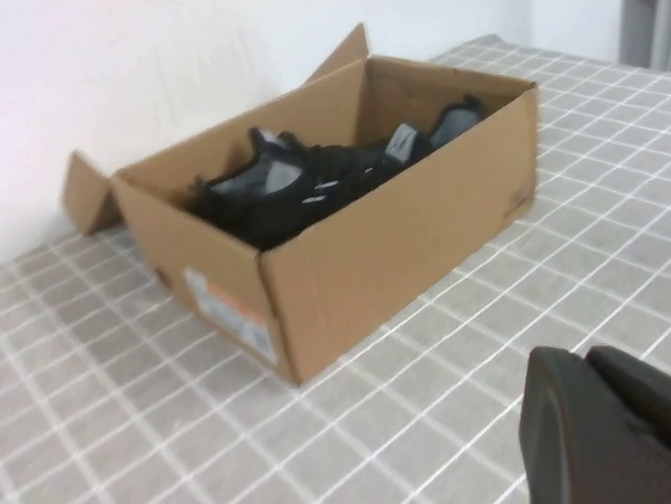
shoes pixel ... column 316, row 184
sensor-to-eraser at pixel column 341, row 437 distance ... No eraser visible.
box position in the image ... column 419, row 221
